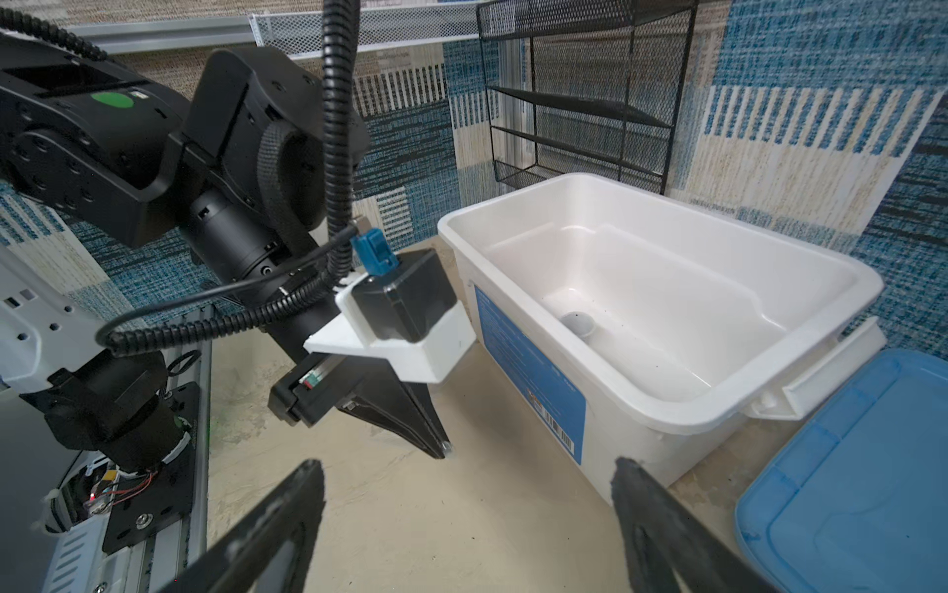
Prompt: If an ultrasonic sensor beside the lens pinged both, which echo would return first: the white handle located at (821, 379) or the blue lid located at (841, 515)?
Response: the white handle

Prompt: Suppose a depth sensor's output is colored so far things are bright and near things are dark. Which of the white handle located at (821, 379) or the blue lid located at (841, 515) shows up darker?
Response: the white handle

